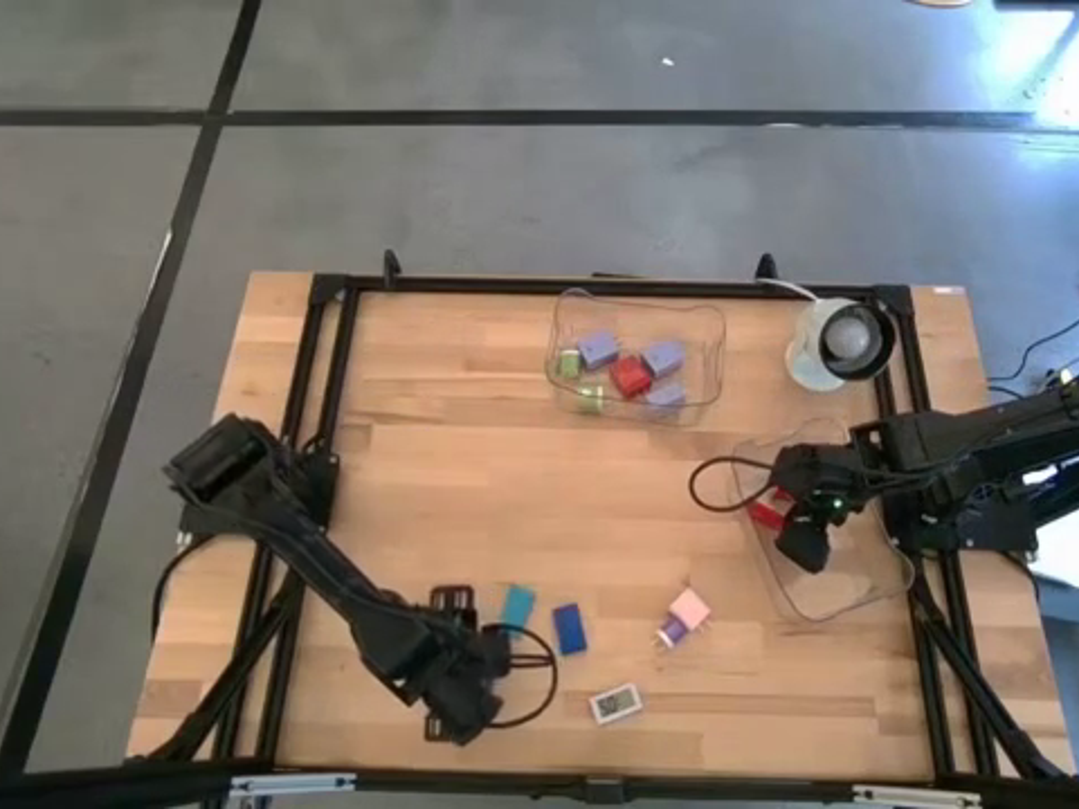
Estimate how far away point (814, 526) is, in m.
0.889
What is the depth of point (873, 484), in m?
0.788
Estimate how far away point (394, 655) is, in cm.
70.3
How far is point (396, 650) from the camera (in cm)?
70.4
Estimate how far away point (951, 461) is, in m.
0.747
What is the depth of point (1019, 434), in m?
0.724
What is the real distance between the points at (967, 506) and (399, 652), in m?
0.711
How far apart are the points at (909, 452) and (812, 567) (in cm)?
19.1
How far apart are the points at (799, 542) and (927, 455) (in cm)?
18.8
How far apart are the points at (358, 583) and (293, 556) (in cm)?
6.7
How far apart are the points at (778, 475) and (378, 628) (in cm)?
49.5
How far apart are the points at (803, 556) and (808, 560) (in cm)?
0.8
